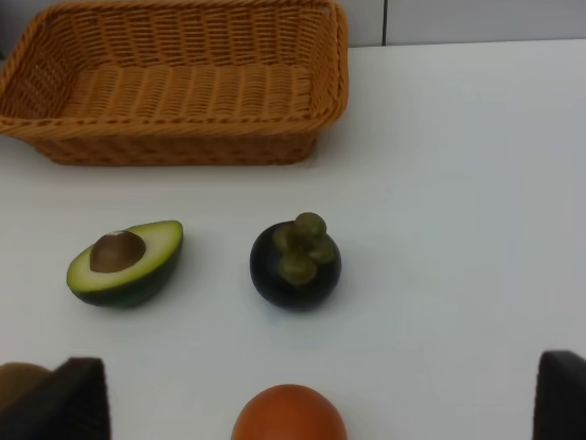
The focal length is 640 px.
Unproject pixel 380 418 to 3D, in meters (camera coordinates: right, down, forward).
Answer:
(0.054, 0.122, 0.394)

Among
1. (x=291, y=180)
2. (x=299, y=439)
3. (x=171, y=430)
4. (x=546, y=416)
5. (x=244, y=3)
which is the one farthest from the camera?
(x=244, y=3)

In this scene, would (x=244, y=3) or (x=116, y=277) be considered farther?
(x=244, y=3)

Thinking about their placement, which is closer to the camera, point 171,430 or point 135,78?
point 171,430

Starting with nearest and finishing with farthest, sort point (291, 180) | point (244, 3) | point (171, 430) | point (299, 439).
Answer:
point (299, 439) → point (171, 430) → point (291, 180) → point (244, 3)

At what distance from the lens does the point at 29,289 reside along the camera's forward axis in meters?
0.485

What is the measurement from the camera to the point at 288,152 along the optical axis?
0.543m

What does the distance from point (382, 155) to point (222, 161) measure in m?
0.141

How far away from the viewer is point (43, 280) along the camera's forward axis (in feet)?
1.610

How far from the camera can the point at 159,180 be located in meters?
0.561

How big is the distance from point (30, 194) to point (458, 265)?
364 millimetres

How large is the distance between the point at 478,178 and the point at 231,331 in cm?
24.5

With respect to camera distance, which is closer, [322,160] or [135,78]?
[322,160]

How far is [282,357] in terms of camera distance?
428 mm

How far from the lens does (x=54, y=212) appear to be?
542 millimetres

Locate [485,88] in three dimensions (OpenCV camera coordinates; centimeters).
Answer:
(18.7, -12.8, 62.2)

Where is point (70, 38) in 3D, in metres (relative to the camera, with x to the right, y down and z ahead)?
(-0.225, -0.183, 0.656)

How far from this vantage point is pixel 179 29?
2.119 feet

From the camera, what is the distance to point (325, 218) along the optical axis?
0.515 meters

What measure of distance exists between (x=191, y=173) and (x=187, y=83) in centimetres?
13.6

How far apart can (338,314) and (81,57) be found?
1.349 ft

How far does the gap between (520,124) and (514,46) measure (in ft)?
0.432

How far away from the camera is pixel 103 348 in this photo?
44.4cm
